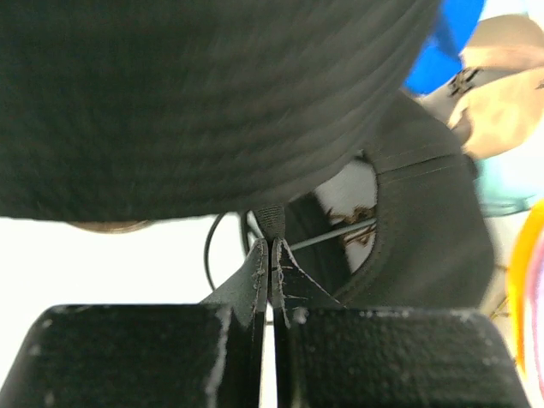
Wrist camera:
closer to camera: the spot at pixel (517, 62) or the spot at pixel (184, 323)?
spot at pixel (184, 323)
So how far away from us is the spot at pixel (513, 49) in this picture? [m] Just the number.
0.439
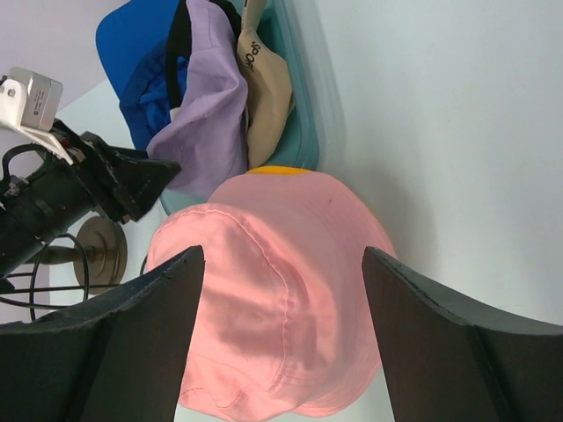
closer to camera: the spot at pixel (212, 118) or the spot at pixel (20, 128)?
spot at pixel (20, 128)
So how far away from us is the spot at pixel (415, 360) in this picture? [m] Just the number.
0.090
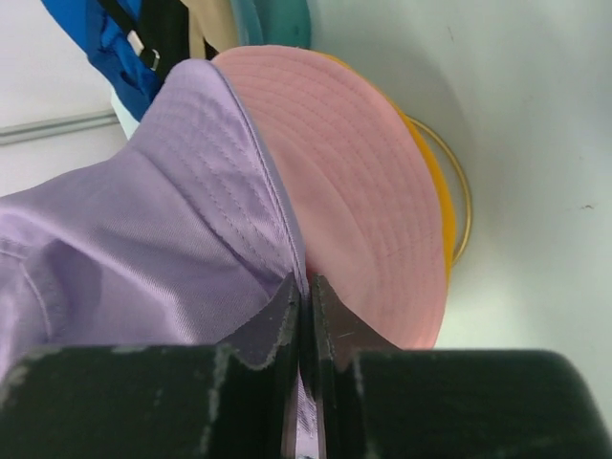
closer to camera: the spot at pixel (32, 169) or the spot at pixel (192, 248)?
spot at pixel (192, 248)
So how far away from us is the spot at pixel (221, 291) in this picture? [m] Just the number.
0.148
